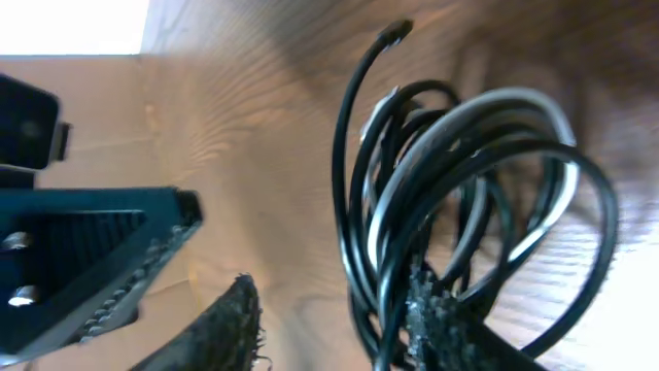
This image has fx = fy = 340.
> Determine whether point (304, 77) is positioned at a distance of less than 4 in from the camera.
no
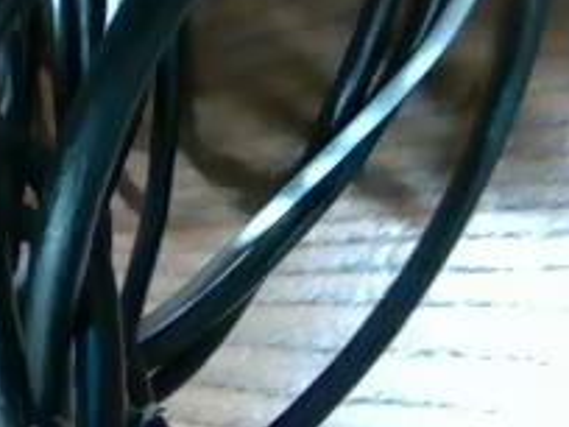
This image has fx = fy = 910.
> Determine whether point (522, 104) is positioned at a distance of less than 4 in from the camera.
no
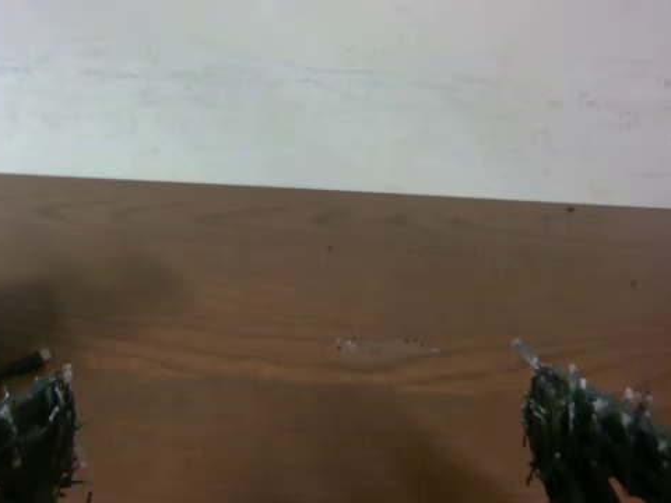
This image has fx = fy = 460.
> Determine whether point (250, 190) is positioned at a distance of less than 56 in from the camera.
yes
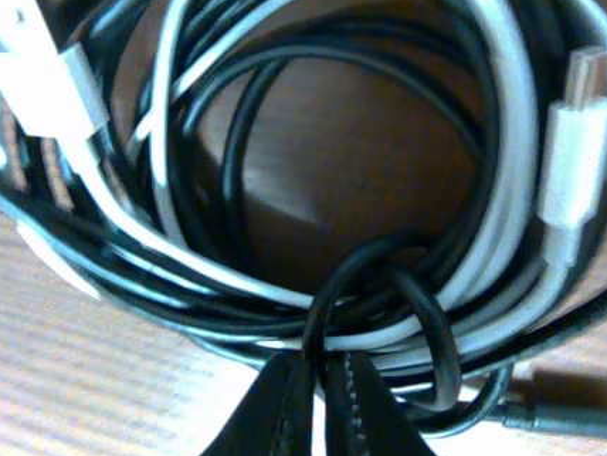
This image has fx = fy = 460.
> Determine whether point (196, 264) is positioned at a distance of less than 3 in from the camera.
no
